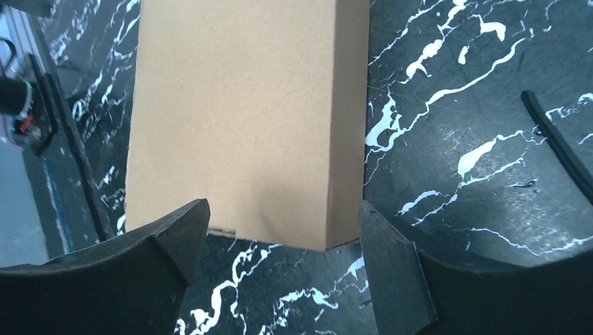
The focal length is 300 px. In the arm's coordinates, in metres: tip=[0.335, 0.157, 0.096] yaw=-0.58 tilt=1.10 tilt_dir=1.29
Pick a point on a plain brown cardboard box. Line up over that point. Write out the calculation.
Plain brown cardboard box: at (247, 135)
Where the gripper would land: (298, 207)
Error right in the image: about -0.034 m
Error up in the image: about 0.045 m
Image right, in the arm's axes = (cos(yaw), sin(yaw)) = (cos(-0.58), sin(-0.58)) = (0.836, -0.548)
Image up, in the arm's axes = (-sin(yaw), cos(yaw)) = (0.548, 0.836)
Move = error right * image right + error up * image up = -0.034 * (0.836, -0.548) + 0.045 * (0.548, 0.836) = (-0.004, 0.056) m
Target = tip + move = (0.335, 0.157) + (-0.004, 0.056) = (0.331, 0.213) m
Length of the move = sqrt((-0.004)^2 + 0.056^2) = 0.056 m
Lined up already (within 0.02 m)? 0.056 >= 0.02, so no
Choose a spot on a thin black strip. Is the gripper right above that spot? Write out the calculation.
Thin black strip: at (569, 160)
Where the gripper would land: (298, 207)
Error right in the image: about 0.128 m
Error up in the image: about 0.023 m
Image right, in the arm's axes = (cos(yaw), sin(yaw)) = (cos(-0.58), sin(-0.58)) = (0.836, -0.548)
Image up, in the arm's axes = (-sin(yaw), cos(yaw)) = (0.548, 0.836)
Move = error right * image right + error up * image up = 0.128 * (0.836, -0.548) + 0.023 * (0.548, 0.836) = (0.120, -0.051) m
Target = tip + move = (0.335, 0.157) + (0.120, -0.051) = (0.455, 0.106) m
Length of the move = sqrt(0.120^2 + (-0.051)^2) = 0.130 m
Lined up (within 0.02 m)? 0.130 >= 0.02, so no
